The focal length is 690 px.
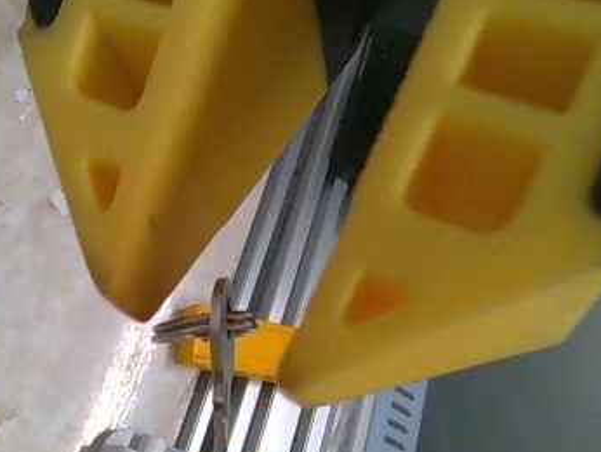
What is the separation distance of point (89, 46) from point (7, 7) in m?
0.292

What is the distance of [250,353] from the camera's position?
0.346m

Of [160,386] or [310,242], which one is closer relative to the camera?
[160,386]

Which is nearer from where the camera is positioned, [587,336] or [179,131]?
[179,131]

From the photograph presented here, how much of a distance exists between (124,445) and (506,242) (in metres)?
0.272

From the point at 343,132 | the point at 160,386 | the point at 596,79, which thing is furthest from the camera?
the point at 343,132

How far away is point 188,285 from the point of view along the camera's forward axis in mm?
356

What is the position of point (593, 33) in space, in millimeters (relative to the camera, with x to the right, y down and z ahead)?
(27, -18, 67)

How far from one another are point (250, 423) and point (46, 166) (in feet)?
0.558

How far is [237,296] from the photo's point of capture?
377mm

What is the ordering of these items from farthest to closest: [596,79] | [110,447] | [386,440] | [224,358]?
[386,440], [110,447], [224,358], [596,79]

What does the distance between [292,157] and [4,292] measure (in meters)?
0.204

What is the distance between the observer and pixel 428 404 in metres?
0.446

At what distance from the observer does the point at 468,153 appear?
7.2 centimetres

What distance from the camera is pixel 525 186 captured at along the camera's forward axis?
0.071 meters

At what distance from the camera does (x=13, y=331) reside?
291 millimetres

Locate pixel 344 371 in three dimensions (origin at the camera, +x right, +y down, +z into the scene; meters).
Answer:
(0.004, 0.015, 0.071)

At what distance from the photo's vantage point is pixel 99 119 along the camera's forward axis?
0.081m

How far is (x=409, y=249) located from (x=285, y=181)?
0.357 metres

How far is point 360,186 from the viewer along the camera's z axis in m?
0.071

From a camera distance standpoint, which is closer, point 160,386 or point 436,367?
point 436,367

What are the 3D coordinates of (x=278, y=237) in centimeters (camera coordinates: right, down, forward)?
(-1.4, 0.7, 40.8)
